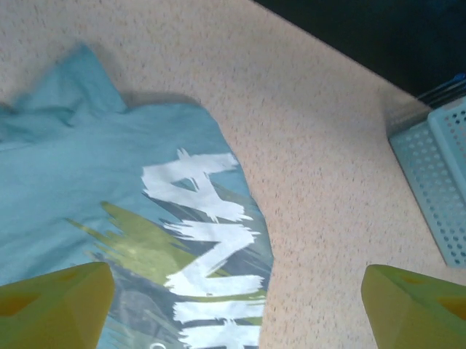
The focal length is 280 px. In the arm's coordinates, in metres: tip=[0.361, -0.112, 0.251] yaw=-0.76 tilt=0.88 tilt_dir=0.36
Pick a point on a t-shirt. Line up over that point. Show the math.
T-shirt: pixel (138, 189)
Going straight down, the gripper lands at: (137, 265)
Offset right in the image ≈ -0.006 m
Offset up in the image ≈ 0.073 m
Image right, in the arm's axes = (cos(yaw), sin(yaw)) = (cos(-0.76), sin(-0.76)) = (0.725, -0.689)
Image up, in the arm's axes = (-sin(yaw), cos(yaw)) = (0.689, 0.725)
Move = offset right × image right + offset up × image up = -0.006 × (0.725, -0.689) + 0.073 × (0.689, 0.725) = (0.046, 0.057) m
Goal = tip + move = (0.361, -0.112) + (0.046, 0.057) = (0.407, -0.055) m
Length of the move = √(0.046² + 0.057²) = 0.073 m
Lined up before the move (within 0.02 m)? 0.073 ≥ 0.02, so no
